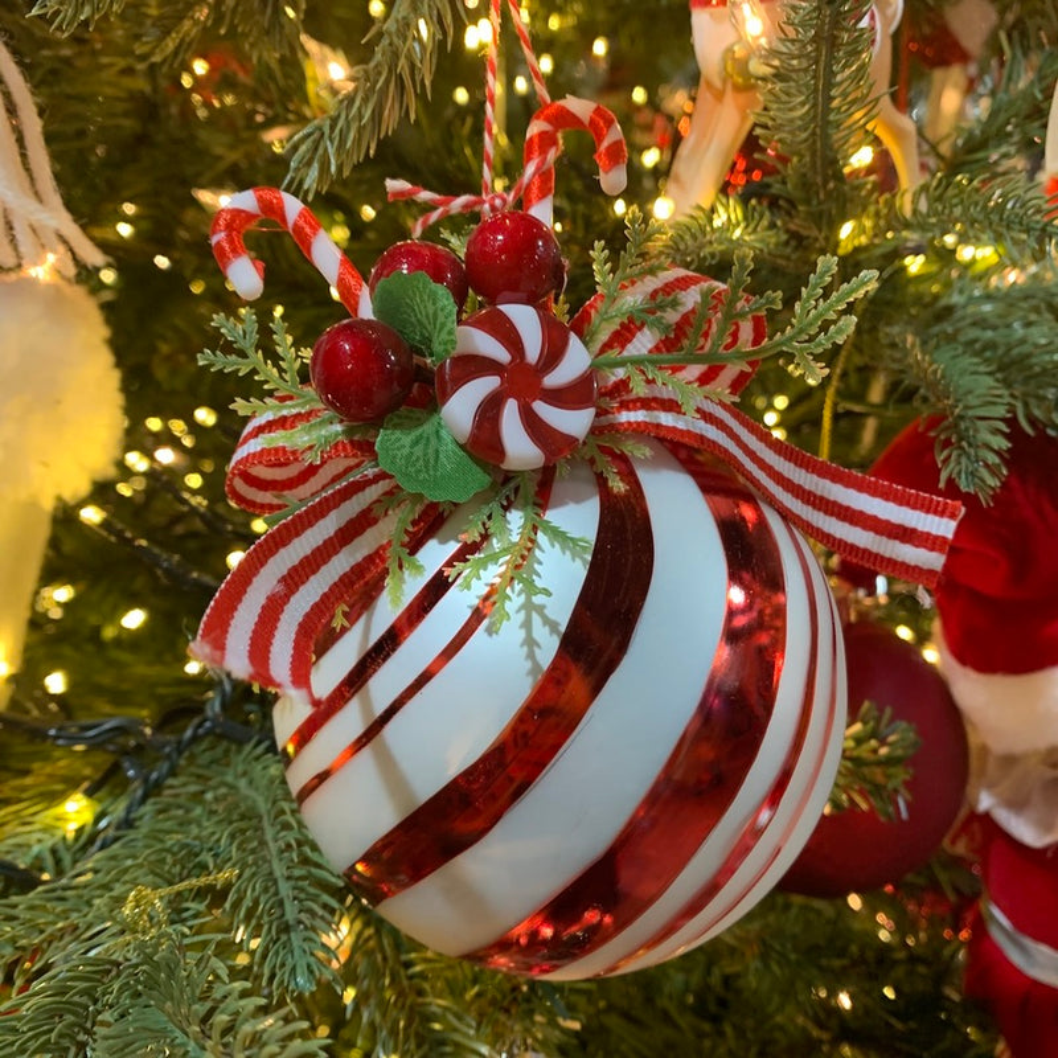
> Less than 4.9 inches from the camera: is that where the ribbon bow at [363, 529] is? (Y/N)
N
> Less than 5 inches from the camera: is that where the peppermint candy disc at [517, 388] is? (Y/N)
N
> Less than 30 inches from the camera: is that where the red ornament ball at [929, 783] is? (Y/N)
Y
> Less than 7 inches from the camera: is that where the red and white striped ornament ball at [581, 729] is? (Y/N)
N
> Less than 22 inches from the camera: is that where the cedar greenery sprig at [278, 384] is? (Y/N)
Y
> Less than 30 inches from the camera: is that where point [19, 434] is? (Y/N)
Y
